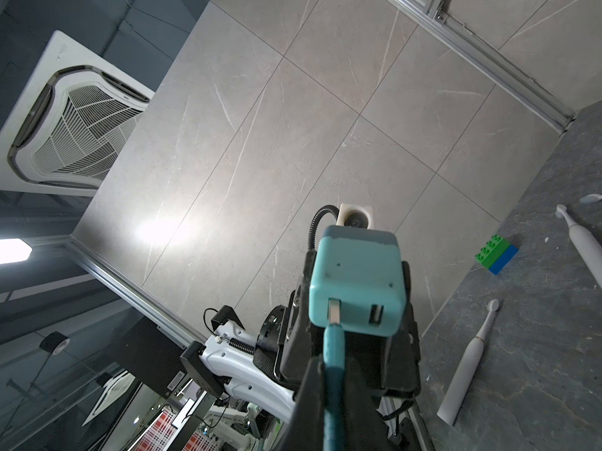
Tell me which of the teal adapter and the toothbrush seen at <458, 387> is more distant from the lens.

The toothbrush is further away.

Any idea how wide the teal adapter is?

Roughly 0.039 m.

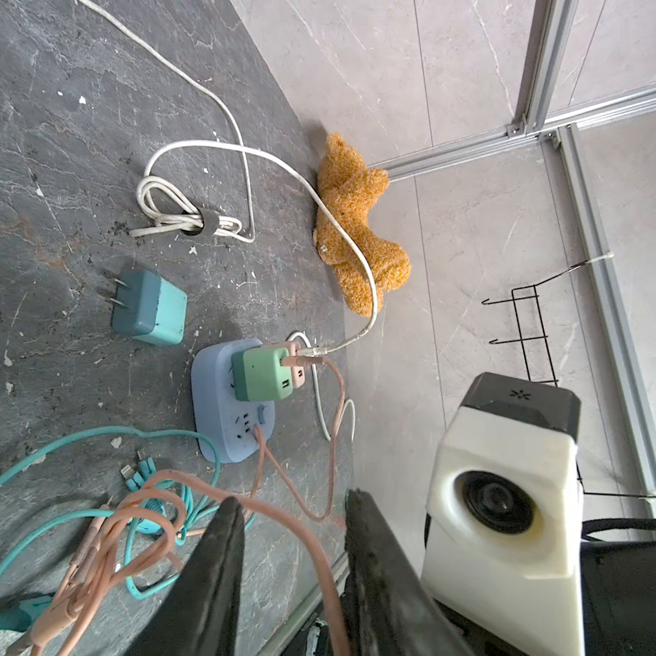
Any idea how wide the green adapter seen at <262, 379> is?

Roughly 0.052 m.

